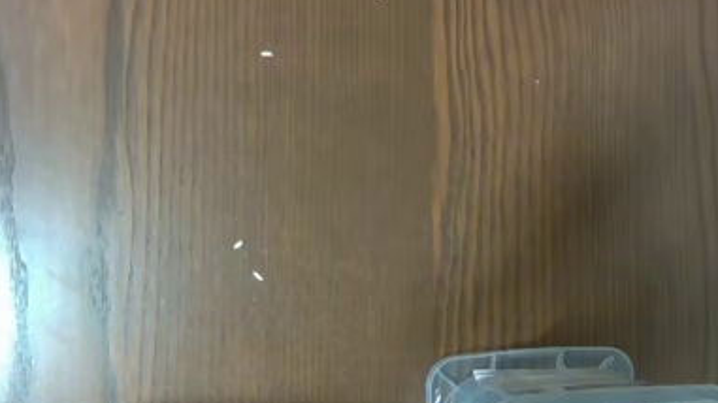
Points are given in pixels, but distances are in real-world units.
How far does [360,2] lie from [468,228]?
15.7 cm

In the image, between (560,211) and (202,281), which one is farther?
(560,211)

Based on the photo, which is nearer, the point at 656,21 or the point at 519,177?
the point at 519,177

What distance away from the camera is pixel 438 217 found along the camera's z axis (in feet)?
1.268

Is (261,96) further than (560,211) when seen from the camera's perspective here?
No

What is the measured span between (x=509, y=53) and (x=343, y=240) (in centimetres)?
16.5

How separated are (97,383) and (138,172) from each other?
121 mm

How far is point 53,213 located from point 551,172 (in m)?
0.305

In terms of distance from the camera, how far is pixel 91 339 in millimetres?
339

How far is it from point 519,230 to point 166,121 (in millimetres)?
229

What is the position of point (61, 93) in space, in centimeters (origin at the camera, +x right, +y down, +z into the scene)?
(-16.7, -6.0, 34.6)

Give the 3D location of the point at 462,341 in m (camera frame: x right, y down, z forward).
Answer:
(0.066, 0.089, 0.384)

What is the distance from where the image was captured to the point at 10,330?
1.086 feet

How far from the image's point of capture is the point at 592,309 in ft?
1.324

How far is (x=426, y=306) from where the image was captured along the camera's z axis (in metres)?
0.381

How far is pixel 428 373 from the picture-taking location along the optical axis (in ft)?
1.239

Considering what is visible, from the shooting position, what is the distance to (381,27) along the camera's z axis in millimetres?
388

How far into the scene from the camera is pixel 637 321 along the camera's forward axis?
0.410 meters

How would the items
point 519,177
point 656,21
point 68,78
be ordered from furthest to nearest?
point 656,21 → point 519,177 → point 68,78

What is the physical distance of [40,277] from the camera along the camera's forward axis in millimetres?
336

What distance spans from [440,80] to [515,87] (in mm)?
52

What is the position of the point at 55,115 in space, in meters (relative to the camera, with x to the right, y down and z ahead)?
(-0.170, -0.048, 0.345)

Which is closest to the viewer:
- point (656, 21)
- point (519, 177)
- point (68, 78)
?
point (68, 78)
